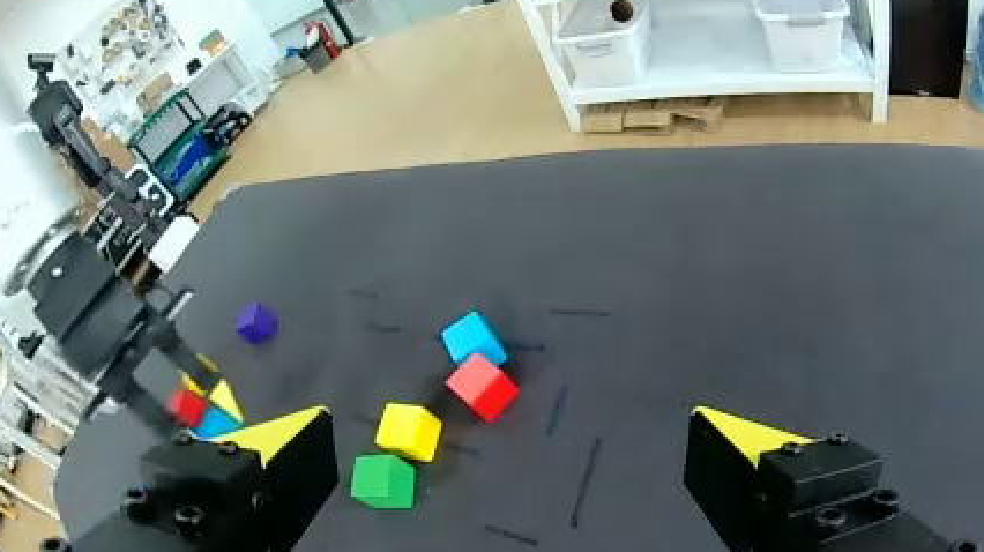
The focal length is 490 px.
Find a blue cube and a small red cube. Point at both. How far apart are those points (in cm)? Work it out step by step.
Blue cube: pixel (470, 336), depth ≈ 33.1 cm
Small red cube: pixel (479, 382), depth ≈ 30.2 cm
Offset in the image plane ≈ 2.6 cm
Depth offset = 33.1 − 30.2 = 2.9 cm
Straight-line distance = √(offset in the image plane² + depth offset²) = √(2.6² + 2.9²) = 3.9 cm
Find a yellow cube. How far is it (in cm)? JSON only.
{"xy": [407, 433], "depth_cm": 29.5}
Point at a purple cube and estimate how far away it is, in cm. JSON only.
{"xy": [259, 324], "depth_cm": 45.5}
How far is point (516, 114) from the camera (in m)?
2.050
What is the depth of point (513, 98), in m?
2.167
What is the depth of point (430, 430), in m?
0.306
